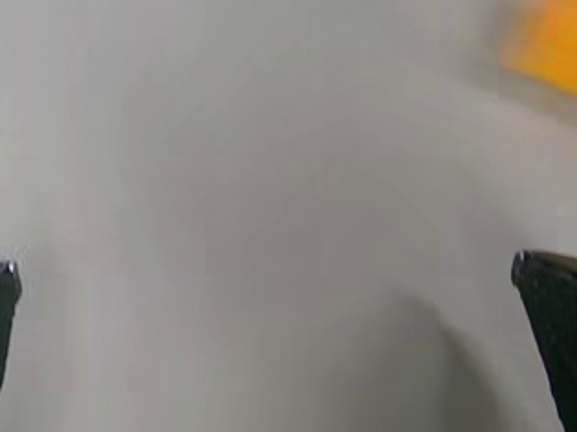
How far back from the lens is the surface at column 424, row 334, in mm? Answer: 115 millimetres.
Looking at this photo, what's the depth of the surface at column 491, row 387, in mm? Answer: 109 millimetres.
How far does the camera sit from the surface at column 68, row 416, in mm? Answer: 103 millimetres.
